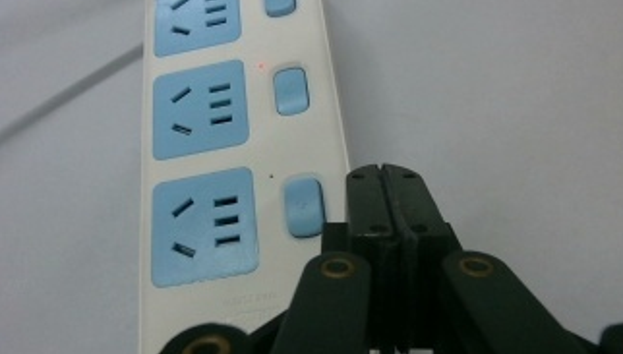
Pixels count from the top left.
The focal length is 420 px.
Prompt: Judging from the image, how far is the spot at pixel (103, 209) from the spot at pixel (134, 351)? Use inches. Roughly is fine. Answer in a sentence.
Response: The segment joining the spot at pixel (103, 209) and the spot at pixel (134, 351) has a length of 2 inches.

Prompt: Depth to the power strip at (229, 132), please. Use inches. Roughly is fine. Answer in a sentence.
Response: The distance between the lens and the power strip at (229, 132) is 6 inches.

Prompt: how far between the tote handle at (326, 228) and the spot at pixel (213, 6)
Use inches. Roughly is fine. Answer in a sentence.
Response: The camera can't see the tote handle from here.

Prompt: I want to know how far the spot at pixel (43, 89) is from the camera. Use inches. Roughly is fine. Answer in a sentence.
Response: The distance between the lens and the spot at pixel (43, 89) is 8 inches.

